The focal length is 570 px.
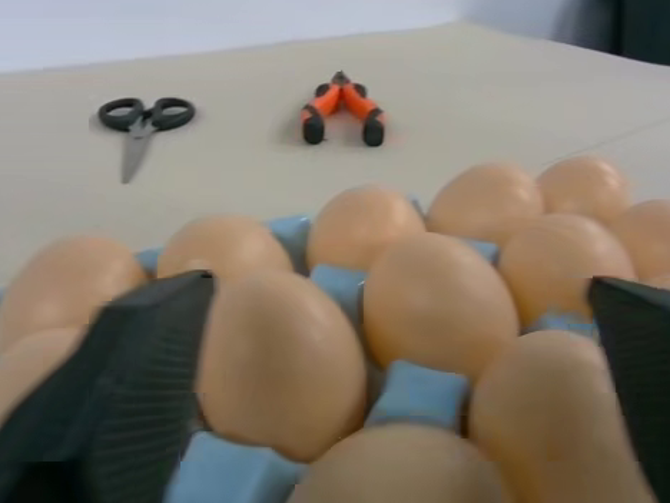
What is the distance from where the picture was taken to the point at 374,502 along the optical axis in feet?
0.319

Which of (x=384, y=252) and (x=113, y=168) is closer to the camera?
(x=384, y=252)

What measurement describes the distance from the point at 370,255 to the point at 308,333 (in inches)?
1.83

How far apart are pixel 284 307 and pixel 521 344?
0.184 feet

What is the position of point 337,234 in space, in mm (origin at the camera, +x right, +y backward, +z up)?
(1, -178, 5)

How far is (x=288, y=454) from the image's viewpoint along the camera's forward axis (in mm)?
125

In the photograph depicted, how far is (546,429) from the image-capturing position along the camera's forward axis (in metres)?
0.108

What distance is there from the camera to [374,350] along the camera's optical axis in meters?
0.150

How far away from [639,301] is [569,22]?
955 millimetres

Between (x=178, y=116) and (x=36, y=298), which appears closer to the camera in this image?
(x=36, y=298)

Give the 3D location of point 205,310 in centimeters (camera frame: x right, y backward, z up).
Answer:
(-2.3, -10.2, -1.1)

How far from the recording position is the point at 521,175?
8.16 inches

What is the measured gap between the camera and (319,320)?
0.137 metres

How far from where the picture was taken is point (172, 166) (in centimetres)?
35.1

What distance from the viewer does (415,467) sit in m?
0.102

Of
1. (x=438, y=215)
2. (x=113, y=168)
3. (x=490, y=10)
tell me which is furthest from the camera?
(x=490, y=10)

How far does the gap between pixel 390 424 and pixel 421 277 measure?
4.1 cm

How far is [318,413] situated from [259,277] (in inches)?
1.42

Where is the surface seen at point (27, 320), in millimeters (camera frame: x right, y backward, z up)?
(-80, -150, -18)

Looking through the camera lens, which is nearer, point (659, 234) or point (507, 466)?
point (507, 466)

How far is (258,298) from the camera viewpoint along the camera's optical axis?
134 mm

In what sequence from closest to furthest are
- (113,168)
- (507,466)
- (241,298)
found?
1. (507,466)
2. (241,298)
3. (113,168)

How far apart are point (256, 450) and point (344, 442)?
0.73 inches
